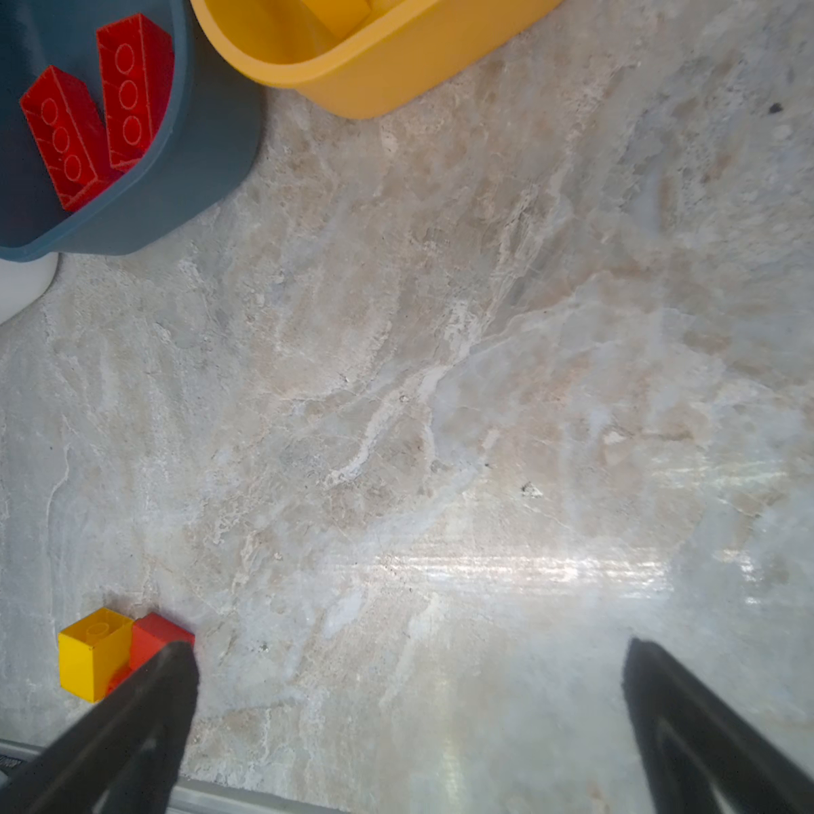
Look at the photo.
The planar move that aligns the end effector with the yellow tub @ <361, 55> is 1in to the left and 5in up.
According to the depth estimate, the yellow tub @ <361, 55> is 6in from the camera.
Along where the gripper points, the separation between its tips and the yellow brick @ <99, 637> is 6in.
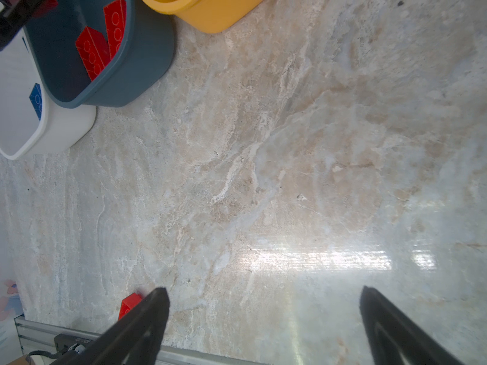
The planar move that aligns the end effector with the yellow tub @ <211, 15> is 2in to the left and 5in up.
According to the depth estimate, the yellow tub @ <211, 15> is 7in from the camera.
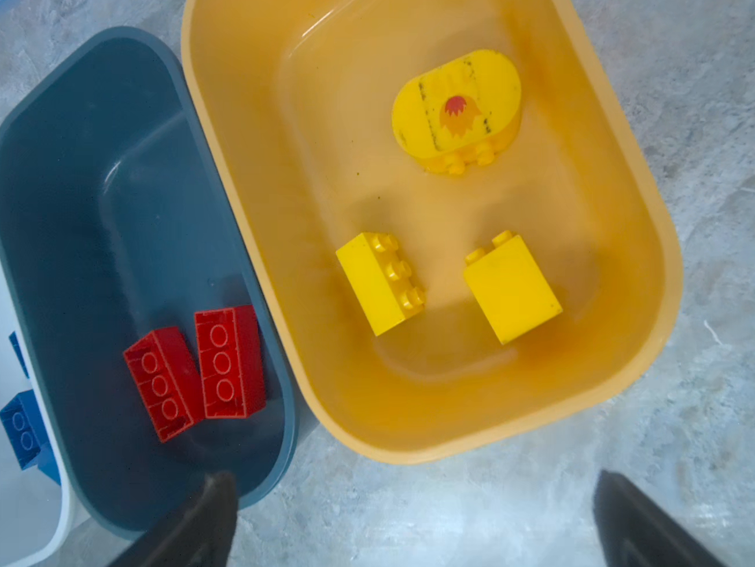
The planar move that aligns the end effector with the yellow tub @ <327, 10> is 2in to the left and 4in up.
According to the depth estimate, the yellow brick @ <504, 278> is 7in from the camera.
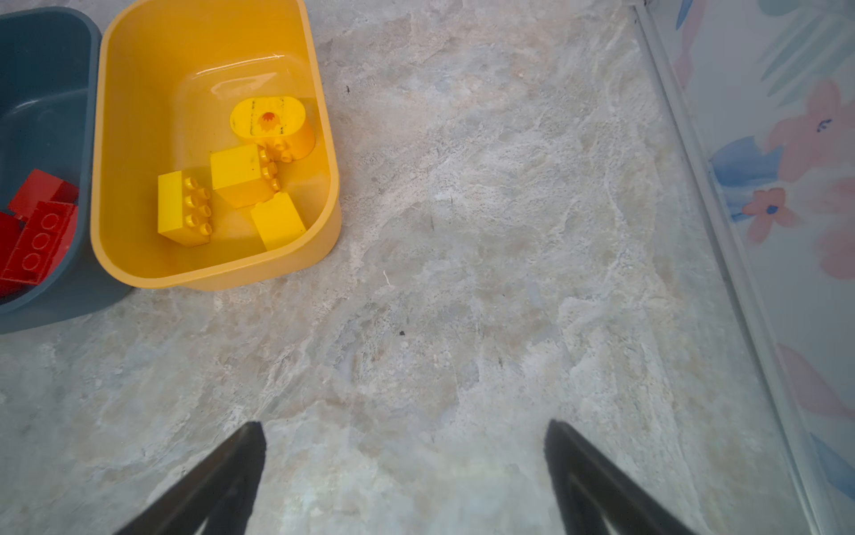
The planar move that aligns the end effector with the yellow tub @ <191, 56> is 8in to the left and 5in up.
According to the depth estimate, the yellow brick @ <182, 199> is 9in from the camera.
